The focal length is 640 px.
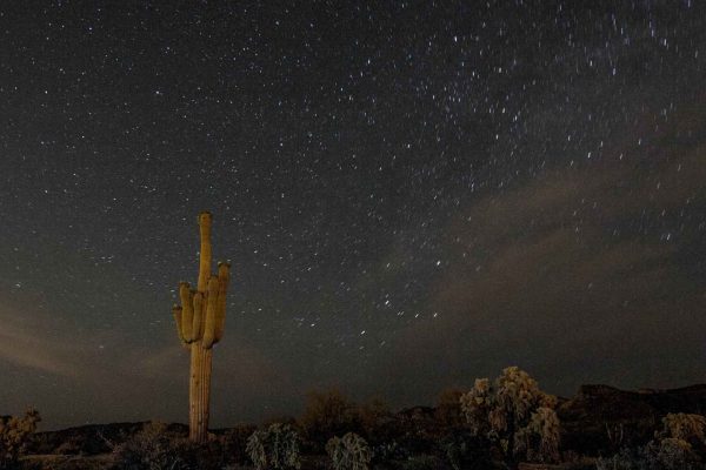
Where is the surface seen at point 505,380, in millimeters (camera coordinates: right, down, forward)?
(3907, 3726, 16453)

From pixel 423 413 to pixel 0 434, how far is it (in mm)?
18155

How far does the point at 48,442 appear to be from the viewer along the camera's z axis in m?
25.9

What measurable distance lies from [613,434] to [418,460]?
8476 mm

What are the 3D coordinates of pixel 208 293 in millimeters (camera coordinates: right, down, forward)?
(-4735, 1913, 21078)

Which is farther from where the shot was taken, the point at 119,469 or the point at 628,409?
the point at 628,409

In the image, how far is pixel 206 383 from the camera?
2067cm

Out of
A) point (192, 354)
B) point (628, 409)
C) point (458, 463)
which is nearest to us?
point (458, 463)

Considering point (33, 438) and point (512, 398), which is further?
point (33, 438)

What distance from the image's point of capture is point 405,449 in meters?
15.9

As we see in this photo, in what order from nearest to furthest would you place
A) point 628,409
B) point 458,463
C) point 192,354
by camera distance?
point 458,463 < point 192,354 < point 628,409

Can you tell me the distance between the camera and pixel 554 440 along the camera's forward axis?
1559 cm

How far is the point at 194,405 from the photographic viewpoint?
20484 millimetres

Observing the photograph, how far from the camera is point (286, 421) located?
20.8 m

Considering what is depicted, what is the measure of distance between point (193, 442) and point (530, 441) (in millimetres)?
9960

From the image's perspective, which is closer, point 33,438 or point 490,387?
point 490,387

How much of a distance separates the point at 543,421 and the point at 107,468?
11.0 meters

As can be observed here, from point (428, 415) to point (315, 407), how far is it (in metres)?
8.58

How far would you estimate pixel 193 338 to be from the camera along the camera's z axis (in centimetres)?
2092

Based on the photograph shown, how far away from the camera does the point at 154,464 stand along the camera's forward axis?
15.2 meters

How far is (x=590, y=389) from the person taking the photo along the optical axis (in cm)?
3231

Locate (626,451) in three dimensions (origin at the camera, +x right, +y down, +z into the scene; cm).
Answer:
(611, 485, 1433)

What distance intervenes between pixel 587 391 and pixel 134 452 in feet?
75.2
